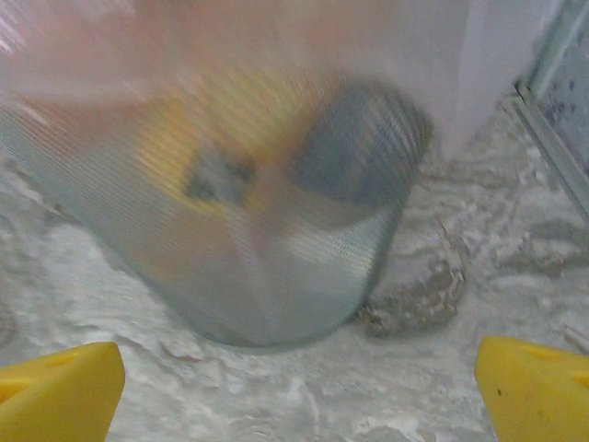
[request] How far is pixel [269, 373] from me, looking through this camera? Reply in plain English.
[reply] It's about 27.4 cm away.
[request] i need the depth for pixel [470, 268]
Reply in plain English.
[reply] Somewhere near 32.0 cm.
[request] Find which of pixel [157, 423] and pixel [97, 296] lies farther from the camera. Reply in plain English.
[reply] Probably pixel [97, 296].
[request] Distance from pixel [342, 229] to pixel [157, 423]? Reply in plain English.
[reply] They're about 20.3 cm apart.
[request] the depth at pixel [218, 223]? Reply in plain English.
[reply] About 15.0 cm.
[request] pixel [334, 319] vs pixel [342, 229], which is further away
Reply in plain English.
[reply] Pixel [334, 319], it's more distant.
[request] What is the direct line distance between pixel [470, 268] and pixel [269, 373]? Reply in plain English.
[reply] I get 19.7 cm.
